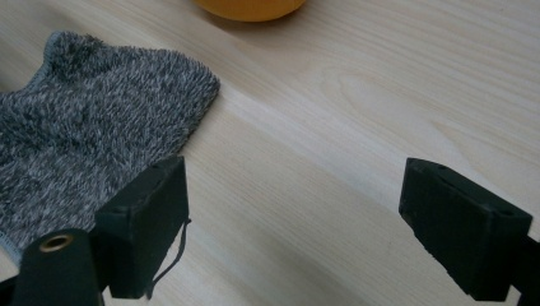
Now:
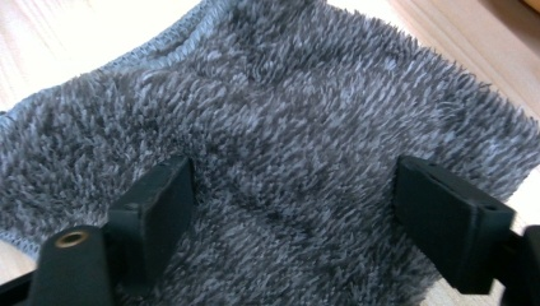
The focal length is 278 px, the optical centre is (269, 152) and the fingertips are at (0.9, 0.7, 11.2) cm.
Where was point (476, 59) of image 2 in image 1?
[205, 48]
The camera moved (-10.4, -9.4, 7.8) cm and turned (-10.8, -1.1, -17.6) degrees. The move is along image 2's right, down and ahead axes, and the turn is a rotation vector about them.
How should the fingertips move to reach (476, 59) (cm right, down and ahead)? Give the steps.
Match in image 1: (205, 48)
Lens distortion: small
With the camera's turn undone = (205, 48) rotated by (10.8, 1.1, 17.6) degrees = (251, -32)
Parallax in x = 251 - 476 = -225 px
Pixels from centre = 251 - 269 = -18 px
Depth = (focal length * move right - pixels from centre * move ahead) / parallax = (278 * (-10.4) - (-18) * 7.8) / (-225) = (-2891.2 - (-140.4)) / (-225) = -2750.8 / (-225) = 12.2 cm
Right of the camera = (x - centre x) * depth / focal length = (476 - 269) * 12.2 / 278 = 9.1 cm
Down from the camera = (y - centre y) * depth / focal length = (59 - 152) * 12.2 / 278 = -4.1 cm
From the fingertips = (right, down, depth) - fingertips = (9.1, -4.1, 12.2) - (0.9, 0.7, 11.2) = (8.2, -4.8, 1.0) cm
Between the fingers? no
